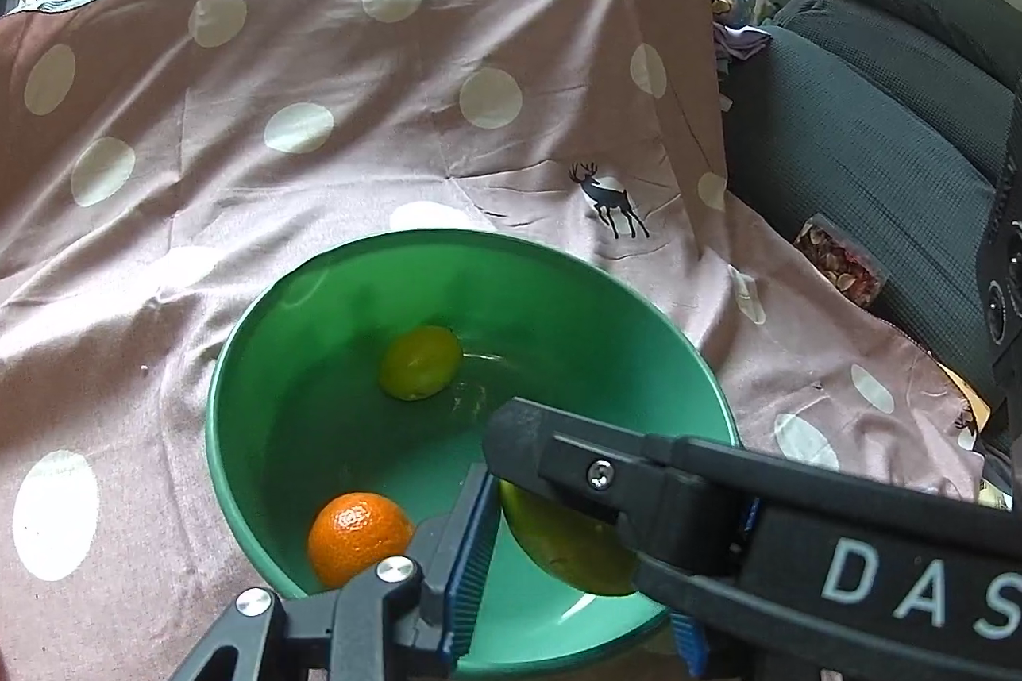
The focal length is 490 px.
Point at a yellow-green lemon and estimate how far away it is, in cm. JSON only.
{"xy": [418, 363], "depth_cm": 23.1}
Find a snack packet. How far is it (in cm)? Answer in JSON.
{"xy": [838, 261], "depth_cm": 51.0}
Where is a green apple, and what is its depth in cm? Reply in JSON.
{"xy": [572, 551], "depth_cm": 10.5}
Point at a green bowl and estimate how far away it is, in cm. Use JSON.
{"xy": [279, 347], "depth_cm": 17.6}
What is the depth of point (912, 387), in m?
0.484
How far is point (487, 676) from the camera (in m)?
0.101
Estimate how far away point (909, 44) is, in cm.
56.9
